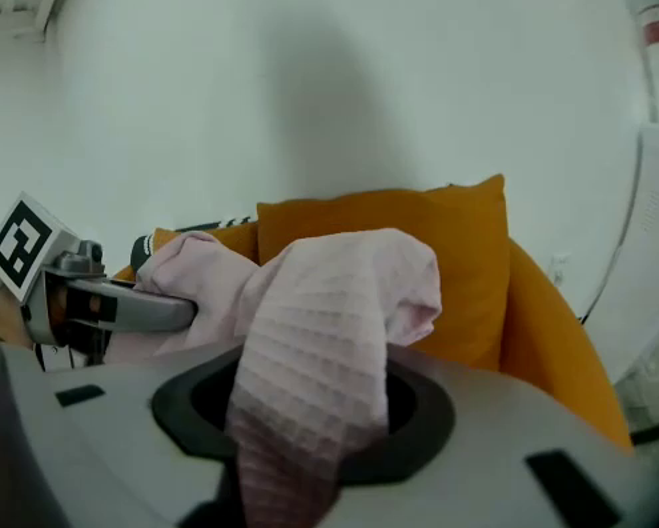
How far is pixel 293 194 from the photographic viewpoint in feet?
1.790

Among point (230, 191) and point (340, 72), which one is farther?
point (230, 191)

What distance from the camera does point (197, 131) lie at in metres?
0.484

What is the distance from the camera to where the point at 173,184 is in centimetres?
62.4

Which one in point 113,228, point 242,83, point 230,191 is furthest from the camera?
point 113,228

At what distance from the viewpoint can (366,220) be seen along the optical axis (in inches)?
14.71

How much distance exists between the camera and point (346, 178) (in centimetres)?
48.9

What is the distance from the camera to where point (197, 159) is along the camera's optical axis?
54.3 centimetres

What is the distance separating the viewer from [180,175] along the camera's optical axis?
1.944ft

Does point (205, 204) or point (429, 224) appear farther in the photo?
point (205, 204)

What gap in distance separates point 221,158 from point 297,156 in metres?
0.267

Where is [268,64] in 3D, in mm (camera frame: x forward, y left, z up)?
(346, 138, 497)

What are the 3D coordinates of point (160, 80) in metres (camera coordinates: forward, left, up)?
(0.376, 0.572, 0.633)

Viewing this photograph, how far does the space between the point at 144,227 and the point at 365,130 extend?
1.218m

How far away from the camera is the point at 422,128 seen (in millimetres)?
384

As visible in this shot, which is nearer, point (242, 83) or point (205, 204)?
point (242, 83)

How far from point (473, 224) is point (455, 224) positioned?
0.032 meters

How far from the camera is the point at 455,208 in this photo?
12.76 inches

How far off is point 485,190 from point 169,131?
0.954m

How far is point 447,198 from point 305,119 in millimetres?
372

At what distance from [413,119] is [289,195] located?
378 mm

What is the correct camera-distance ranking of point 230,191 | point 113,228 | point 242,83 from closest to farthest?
point 242,83
point 230,191
point 113,228

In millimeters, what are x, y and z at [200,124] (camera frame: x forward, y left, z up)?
(469, 405, 443)
